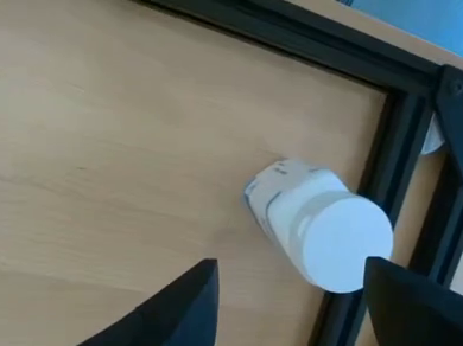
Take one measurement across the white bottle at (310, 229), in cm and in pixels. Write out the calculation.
True size ≈ 3.6 cm
Endpoints: (286, 254), (348, 192)
Apparent size = √((348 - 286)² + (254 - 192)²) = 88 px
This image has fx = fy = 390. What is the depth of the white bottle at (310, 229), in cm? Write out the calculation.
Distance = focal length · true size / apparent size = 390 · 3.6 / 88 = 16.0 cm
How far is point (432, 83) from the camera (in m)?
0.22
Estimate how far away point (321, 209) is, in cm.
14.9
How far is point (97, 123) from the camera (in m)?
0.20
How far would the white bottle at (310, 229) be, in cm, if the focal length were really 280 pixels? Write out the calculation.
Distance = focal length · true size / apparent size = 280 · 3.6 / 88 = 11.5 cm
